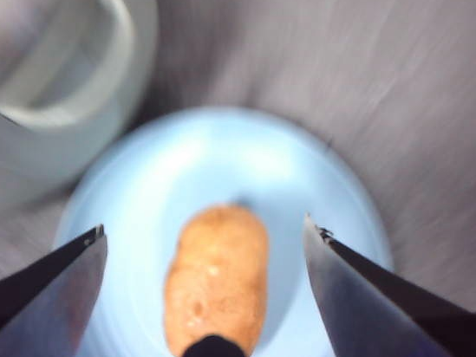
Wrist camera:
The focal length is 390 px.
Question: Work out how much the end effector should move sideways and vertically to point at the potato near x=216, y=282. In cm, please.
Answer: right by 0.5; down by 5.8

Question: Along the approach direction, how far must the gripper still advance to reach the plate near x=192, y=160, in cm?
Answer: 13.4

Question: Would the gripper still be short of the potato near x=216, y=282 after advancing 9 cm in the direction it points?
Answer: Nope

